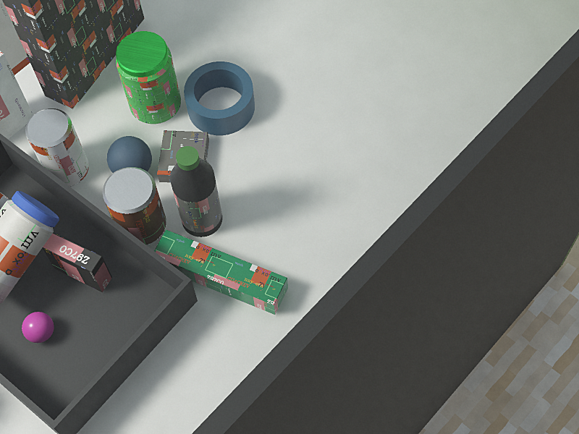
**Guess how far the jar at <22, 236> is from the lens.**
1.26 m.

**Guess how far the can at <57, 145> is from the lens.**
1.33 m.

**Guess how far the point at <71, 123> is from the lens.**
1.35 m.

